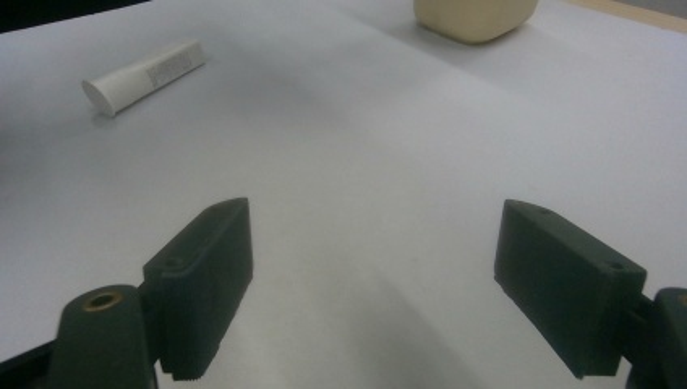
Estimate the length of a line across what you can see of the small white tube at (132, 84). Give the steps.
Actual span ≈ 8.9 cm
Opposite edges: (92, 101), (203, 55)
Apparent span = √((203 - 92)² + (101 - 55)²) = 120 px
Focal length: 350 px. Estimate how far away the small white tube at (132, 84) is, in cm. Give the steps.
Distance from the camera = focal length × actual span / apparent span = 350 × 8.9 / 120 = 26.0 cm
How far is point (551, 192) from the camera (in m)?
0.179
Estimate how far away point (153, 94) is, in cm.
26.3
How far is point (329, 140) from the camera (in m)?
0.216
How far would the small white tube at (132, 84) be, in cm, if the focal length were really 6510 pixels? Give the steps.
Distance from the camera = focal length × actual span / apparent span = 6510 × 8.9 / 120 = 482.8 cm
